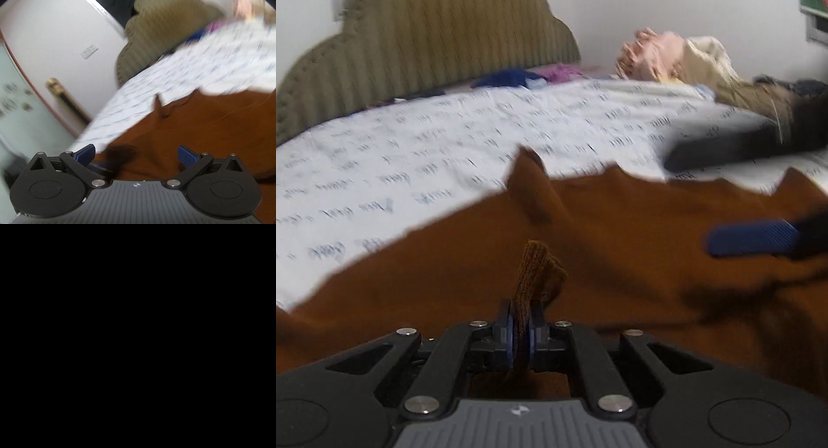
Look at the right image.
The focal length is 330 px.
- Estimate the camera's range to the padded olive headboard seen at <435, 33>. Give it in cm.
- About 123.7 centimeters.
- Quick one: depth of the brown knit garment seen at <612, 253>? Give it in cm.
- It's 22.5 centimeters away.
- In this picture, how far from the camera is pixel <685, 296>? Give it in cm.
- 19.3 centimeters.
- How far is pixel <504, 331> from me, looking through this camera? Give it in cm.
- Approximately 10.3 centimeters.
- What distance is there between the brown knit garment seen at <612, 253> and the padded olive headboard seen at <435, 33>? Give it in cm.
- They're about 145.3 centimeters apart.
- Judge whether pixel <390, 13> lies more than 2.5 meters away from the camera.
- no
